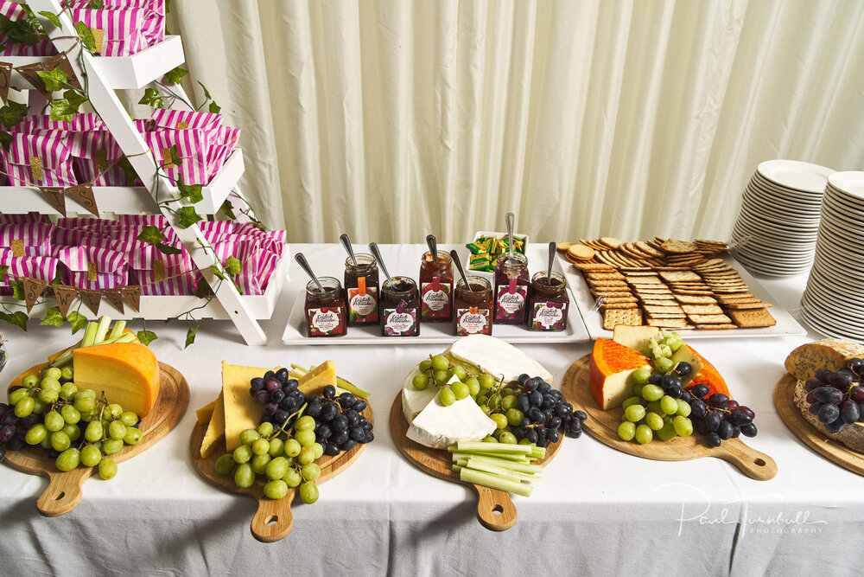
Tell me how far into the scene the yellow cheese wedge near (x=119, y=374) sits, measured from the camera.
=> 111.9 centimetres
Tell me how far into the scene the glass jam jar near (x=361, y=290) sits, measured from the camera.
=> 131.1 centimetres
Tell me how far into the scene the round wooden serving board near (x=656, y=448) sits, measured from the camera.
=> 110.7 centimetres
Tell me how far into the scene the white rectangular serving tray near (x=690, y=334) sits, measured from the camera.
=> 133.2 centimetres
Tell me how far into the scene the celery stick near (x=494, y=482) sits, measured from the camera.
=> 103.6 centimetres
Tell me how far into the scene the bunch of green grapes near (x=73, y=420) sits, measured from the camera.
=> 107.3 centimetres
